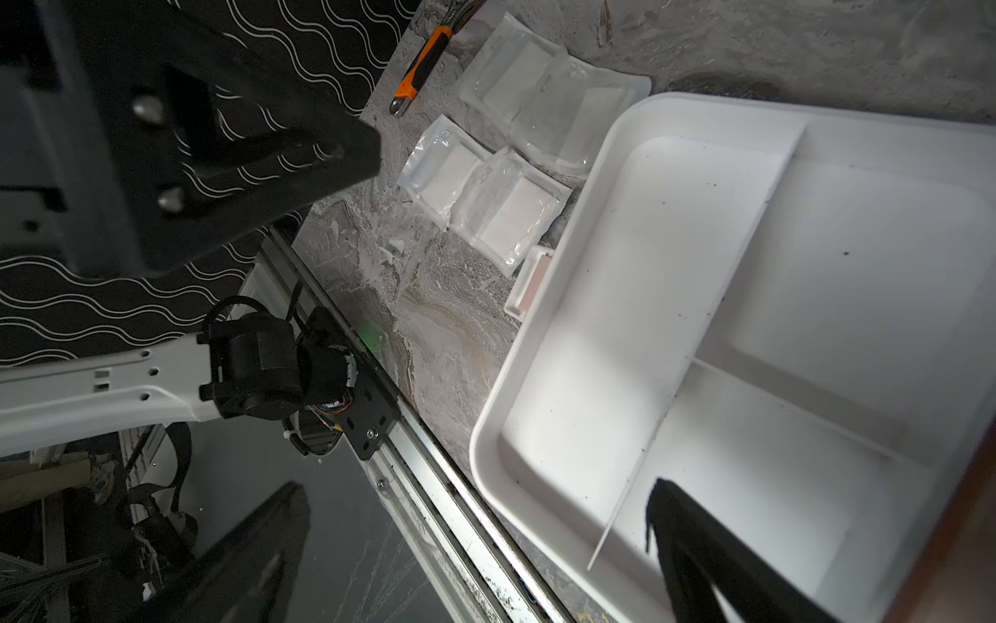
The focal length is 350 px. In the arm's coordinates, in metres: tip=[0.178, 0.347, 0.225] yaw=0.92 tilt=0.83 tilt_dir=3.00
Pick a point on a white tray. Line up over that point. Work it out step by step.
White tray: pixel (821, 383)
Going straight down, the gripper lands at: (583, 450)
Gap right in the picture ≈ 0.104 m
Gap up in the picture ≈ 0.032 m
Picture right, in the arm's axes = (cos(yaw), sin(yaw)) = (cos(0.92), sin(0.92)) = (0.606, 0.796)
Picture up, in the arm's axes = (-sin(yaw), cos(yaw)) = (-0.796, 0.606)
Move = gap right * picture right + gap up * picture up = 0.104 * (0.606, 0.796) + 0.032 * (-0.796, 0.606) = (0.038, 0.102) m
New position = tip + move = (0.178, 0.347) + (0.038, 0.102) = (0.216, 0.449) m
Length of the move = sqrt(0.038^2 + 0.102^2) = 0.109 m
Lined up already (within 0.02 m)? 0.109 >= 0.02, so no
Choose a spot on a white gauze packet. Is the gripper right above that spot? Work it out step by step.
White gauze packet: pixel (447, 154)
Going straight down, the gripper lands at: (583, 450)
Gap right in the picture ≈ -0.160 m
Gap up in the picture ≈ 0.281 m
Picture right, in the arm's axes = (cos(yaw), sin(yaw)) = (cos(0.92), sin(0.92)) = (0.606, 0.796)
Picture up, in the arm's axes = (-sin(yaw), cos(yaw)) = (-0.796, 0.606)
Move = gap right * picture right + gap up * picture up = -0.160 * (0.606, 0.796) + 0.281 * (-0.796, 0.606) = (-0.321, 0.043) m
New position = tip + move = (0.178, 0.347) + (-0.321, 0.043) = (-0.143, 0.390) m
Length of the move = sqrt((-0.321)^2 + 0.043^2) = 0.324 m
Lined up (within 0.02 m)? 0.324 >= 0.02, so no
